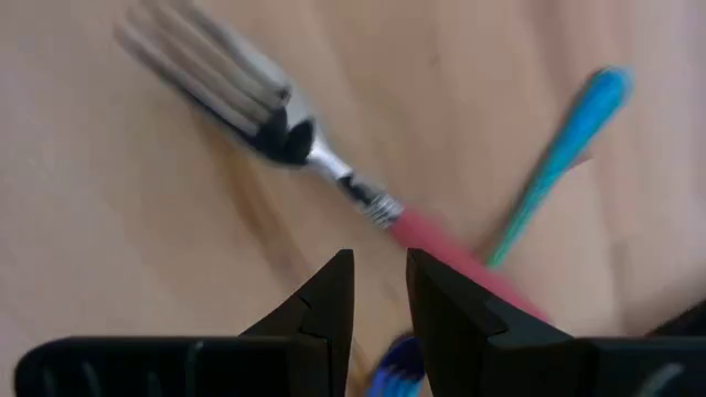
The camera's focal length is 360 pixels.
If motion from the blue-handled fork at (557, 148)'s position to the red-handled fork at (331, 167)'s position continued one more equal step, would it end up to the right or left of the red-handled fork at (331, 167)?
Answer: left
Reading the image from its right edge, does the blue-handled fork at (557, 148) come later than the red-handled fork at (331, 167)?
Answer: no
